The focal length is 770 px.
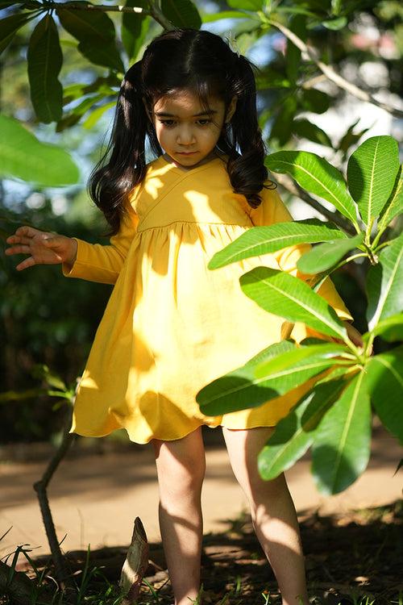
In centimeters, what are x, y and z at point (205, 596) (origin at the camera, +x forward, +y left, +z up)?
(209, -1, -80)

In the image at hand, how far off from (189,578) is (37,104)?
126 cm

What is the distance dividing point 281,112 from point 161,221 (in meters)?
0.92

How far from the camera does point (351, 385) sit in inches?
45.4

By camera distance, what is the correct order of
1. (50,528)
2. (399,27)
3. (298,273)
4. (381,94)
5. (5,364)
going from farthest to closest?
(381,94), (399,27), (5,364), (50,528), (298,273)

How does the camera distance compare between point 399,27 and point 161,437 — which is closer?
point 161,437

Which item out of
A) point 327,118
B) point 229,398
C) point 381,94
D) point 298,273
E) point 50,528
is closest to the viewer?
point 229,398

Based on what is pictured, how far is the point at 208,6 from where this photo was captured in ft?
27.7

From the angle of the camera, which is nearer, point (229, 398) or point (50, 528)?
point (229, 398)

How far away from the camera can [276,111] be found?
277cm

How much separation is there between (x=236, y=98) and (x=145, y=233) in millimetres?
405

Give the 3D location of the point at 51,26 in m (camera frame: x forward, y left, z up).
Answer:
(1.99, 0.39, 0.71)

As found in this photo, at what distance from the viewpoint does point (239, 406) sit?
3.95ft

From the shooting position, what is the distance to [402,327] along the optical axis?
44.4 inches

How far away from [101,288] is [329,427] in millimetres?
4085

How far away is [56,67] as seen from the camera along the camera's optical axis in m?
2.02

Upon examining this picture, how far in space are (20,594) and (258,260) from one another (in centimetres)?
98

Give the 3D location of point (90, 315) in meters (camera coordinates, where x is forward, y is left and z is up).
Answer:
(5.10, 0.73, -0.09)

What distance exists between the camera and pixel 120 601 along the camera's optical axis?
1.81 m

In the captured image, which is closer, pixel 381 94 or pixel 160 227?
pixel 160 227

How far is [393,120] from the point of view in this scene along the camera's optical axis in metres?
9.07

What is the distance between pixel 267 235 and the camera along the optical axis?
1339 mm

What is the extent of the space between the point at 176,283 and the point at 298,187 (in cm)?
77
